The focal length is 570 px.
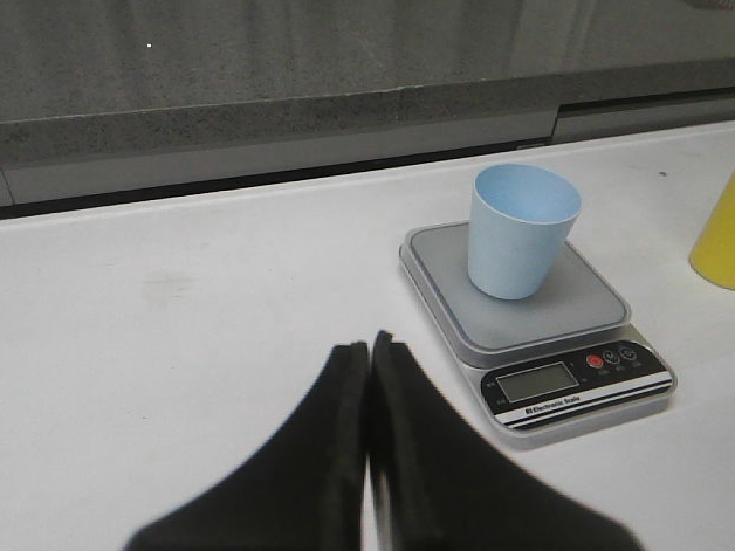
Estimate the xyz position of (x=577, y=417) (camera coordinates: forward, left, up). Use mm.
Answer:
(384, -138, -93)

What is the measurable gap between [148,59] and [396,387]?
1.957ft

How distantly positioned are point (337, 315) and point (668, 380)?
0.810 feet

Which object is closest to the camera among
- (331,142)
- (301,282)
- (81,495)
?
(81,495)

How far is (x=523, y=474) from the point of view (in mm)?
72

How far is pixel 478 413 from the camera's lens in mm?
402

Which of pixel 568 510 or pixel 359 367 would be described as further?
pixel 359 367

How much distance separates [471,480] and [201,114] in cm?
51.1

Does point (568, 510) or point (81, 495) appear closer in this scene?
point (568, 510)

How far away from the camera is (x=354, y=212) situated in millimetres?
575

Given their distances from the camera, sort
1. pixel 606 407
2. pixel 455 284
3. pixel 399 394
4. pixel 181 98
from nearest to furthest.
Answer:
pixel 399 394 < pixel 606 407 < pixel 455 284 < pixel 181 98

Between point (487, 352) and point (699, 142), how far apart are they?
0.530 meters

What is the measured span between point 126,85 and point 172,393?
308mm

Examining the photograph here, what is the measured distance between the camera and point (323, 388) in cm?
10.2

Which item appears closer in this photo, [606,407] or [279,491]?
[279,491]

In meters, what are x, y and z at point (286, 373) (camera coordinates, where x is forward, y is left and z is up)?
(0.421, 0.059, -0.071)

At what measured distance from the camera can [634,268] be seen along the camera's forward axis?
537mm

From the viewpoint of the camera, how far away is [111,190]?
559mm

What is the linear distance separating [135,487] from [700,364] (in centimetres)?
41.3

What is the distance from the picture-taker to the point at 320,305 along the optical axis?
0.475 meters

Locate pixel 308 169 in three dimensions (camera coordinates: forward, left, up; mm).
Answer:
(620, 64, 116)

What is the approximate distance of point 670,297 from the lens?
1.669 feet

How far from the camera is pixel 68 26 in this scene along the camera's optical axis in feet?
2.127
